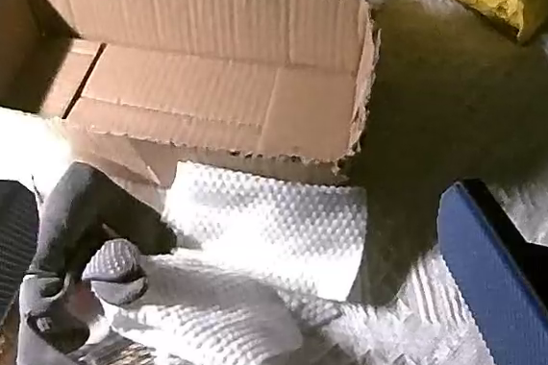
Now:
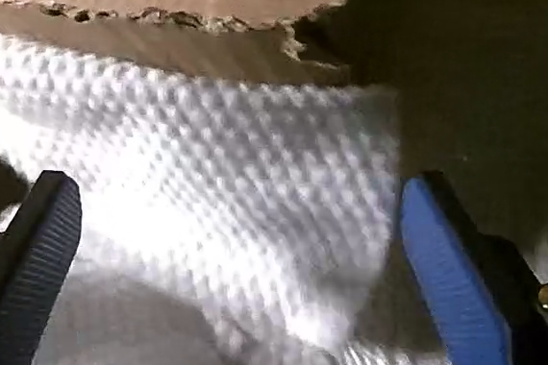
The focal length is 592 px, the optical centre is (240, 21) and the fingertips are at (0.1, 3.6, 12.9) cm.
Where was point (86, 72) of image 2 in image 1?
[239, 178]
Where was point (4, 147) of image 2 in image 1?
[172, 218]
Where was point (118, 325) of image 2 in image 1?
[245, 296]
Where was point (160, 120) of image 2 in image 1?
[271, 200]
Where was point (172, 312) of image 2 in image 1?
[266, 291]
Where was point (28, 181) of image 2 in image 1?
[183, 234]
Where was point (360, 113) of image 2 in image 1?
[352, 196]
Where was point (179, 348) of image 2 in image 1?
[272, 306]
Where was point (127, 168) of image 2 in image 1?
[246, 224]
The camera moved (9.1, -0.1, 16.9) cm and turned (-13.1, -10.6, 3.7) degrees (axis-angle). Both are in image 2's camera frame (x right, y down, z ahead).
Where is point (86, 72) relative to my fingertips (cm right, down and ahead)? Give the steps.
In image 1: (239, 178)
Lens distortion: small
With the camera's turn undone = (239, 178) rotated by (13.1, 10.6, -3.7) degrees = (354, 37)
Shift in x = 354 - 86 = 268 px
Pixels from centre = 354 - 240 = 114 px
Depth = (focal length * move right - pixels from centre * move ahead) / shift = (592 * 9.1 - 114 * 16.9) / 268 = (5387.2 - 1926.6) / 268 = 3460.6 / 268 = 12.9 cm
Right of the camera = (x - centre x) * depth / focal length = (86 - 240) * 12.9 / 592 = -3.4 cm
Down from the camera = (y - centre y) * depth / focal length = (72 - 21) * 12.9 / 592 = 1.1 cm
Offset = (right, down, depth) - fingertips = (-3.4, 1.1, 12.9) - (0.1, 3.6, 12.9) = (-3.5, -2.5, 0.0) cm
Would the fingertips close on that exact spot? no
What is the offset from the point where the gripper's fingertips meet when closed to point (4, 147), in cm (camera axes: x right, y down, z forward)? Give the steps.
In image 1: (172, 218)
Lens distortion: large, but it has little effect on this depth
With the camera's turn undone = (172, 218) rotated by (13.1, 10.6, -3.7) degrees = (291, 76)
Shift in x = 291 - 4 = 287 px
Pixels from centre = 291 - 240 = 51 px
Depth = (focal length * move right - pixels from centre * move ahead) / shift = (592 * 9.1 - 51 * 16.9) / 287 = (5387.2 - 861.9) / 287 = 4525.3 / 287 = 15.8 cm
Right of the camera: about -6.8 cm
Down from the camera: about 3.6 cm
Offset = (right, down, depth) - fingertips = (-6.8, 3.6, 15.8) - (0.1, 3.6, 12.9) = (-6.9, 0.0, 2.9) cm
Would the fingertips close on that exact spot? no
